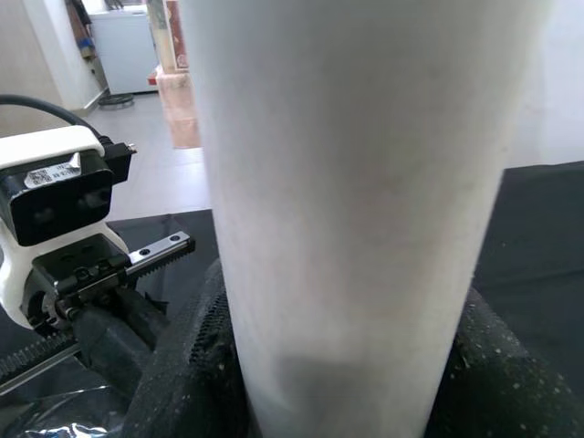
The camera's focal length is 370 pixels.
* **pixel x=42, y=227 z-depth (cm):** 16.9
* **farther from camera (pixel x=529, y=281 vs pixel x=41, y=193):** pixel x=529, y=281
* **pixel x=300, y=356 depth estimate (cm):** 5.5
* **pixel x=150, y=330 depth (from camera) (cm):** 17.5
